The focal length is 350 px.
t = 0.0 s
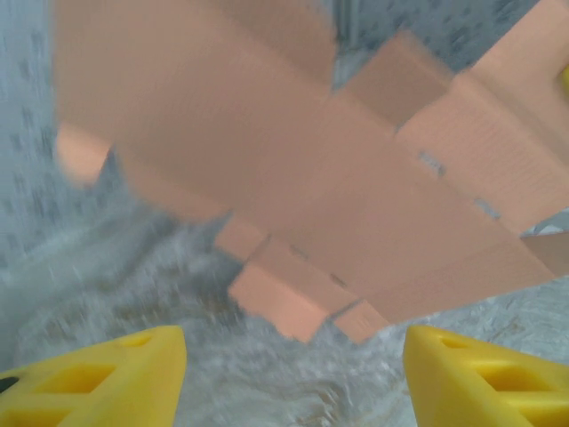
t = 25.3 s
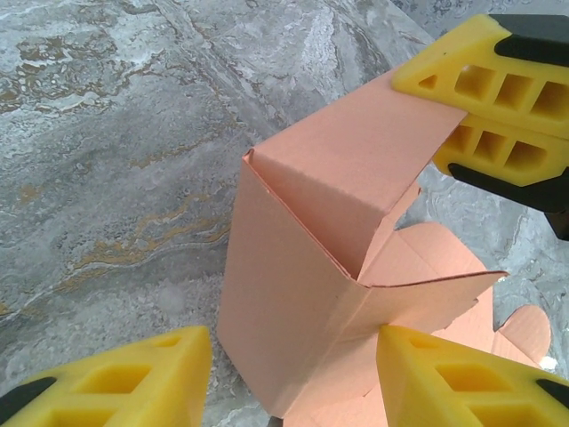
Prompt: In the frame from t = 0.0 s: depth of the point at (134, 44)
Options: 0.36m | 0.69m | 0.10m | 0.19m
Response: 0.19m

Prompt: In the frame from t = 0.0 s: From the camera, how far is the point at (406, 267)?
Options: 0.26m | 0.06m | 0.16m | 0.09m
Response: 0.26m

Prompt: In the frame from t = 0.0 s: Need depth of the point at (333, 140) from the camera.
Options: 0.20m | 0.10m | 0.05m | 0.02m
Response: 0.20m

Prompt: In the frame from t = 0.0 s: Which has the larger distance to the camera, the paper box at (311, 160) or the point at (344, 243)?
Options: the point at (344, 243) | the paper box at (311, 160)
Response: the point at (344, 243)

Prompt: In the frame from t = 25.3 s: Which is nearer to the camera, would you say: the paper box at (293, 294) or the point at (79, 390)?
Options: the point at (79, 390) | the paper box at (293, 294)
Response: the point at (79, 390)

